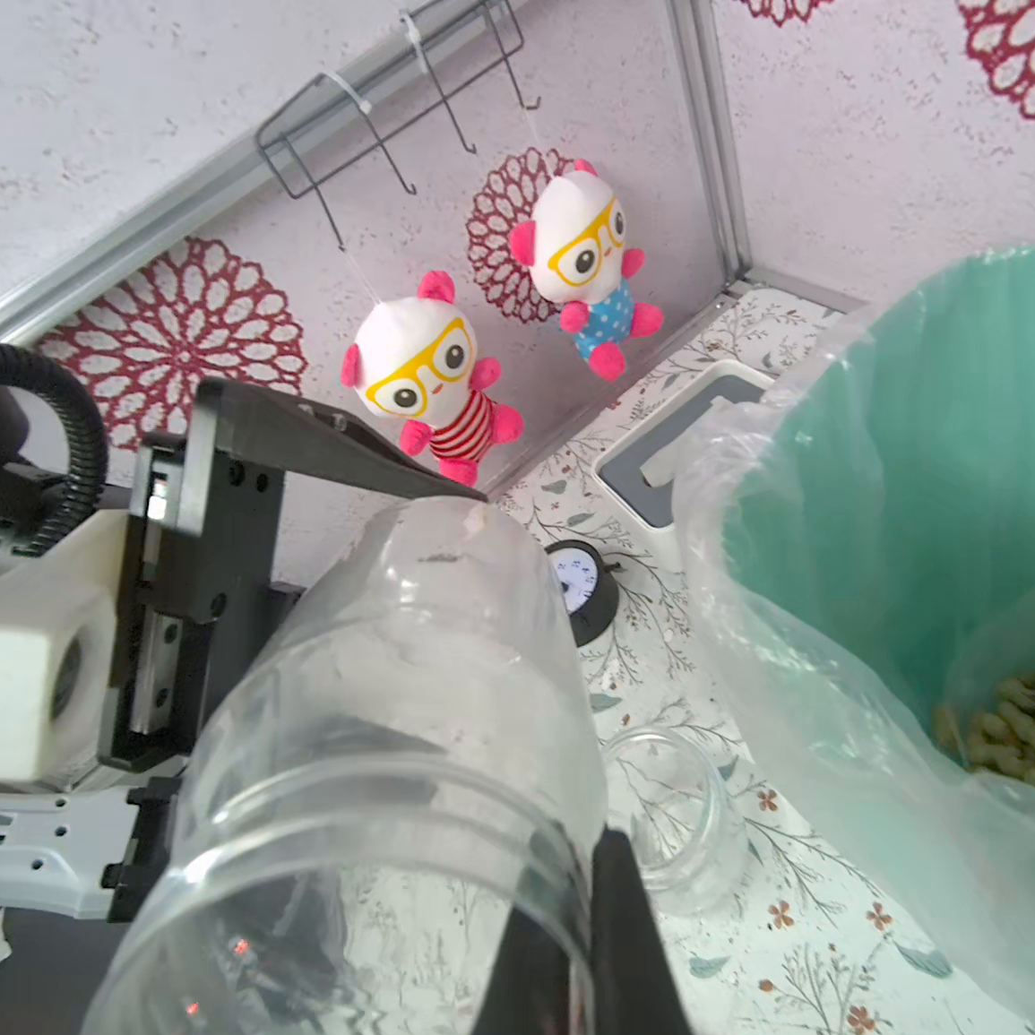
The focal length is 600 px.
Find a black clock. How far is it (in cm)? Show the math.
Pixel: (583, 576)
Opposite edges: (572, 540), (602, 633)
Span in pixels = √((602 - 572)² + (633 - 540)²) = 98 px
Actual span ≈ 8.5 cm
Depth = focal length × actual span / span in pixels = 600 × 8.5 / 98 = 52.0 cm
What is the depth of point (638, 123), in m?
0.666
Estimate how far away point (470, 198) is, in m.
0.609
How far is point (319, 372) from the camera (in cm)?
62.8
